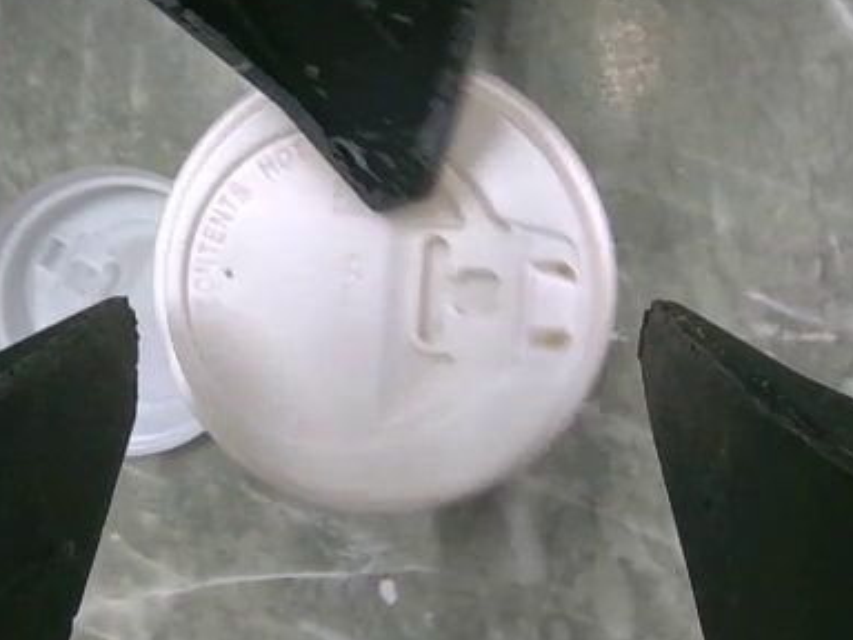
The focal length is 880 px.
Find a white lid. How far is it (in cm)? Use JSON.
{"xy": [376, 361], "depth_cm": 15.6}
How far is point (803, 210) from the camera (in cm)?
26.6
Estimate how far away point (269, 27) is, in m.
0.129
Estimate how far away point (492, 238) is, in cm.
15.3
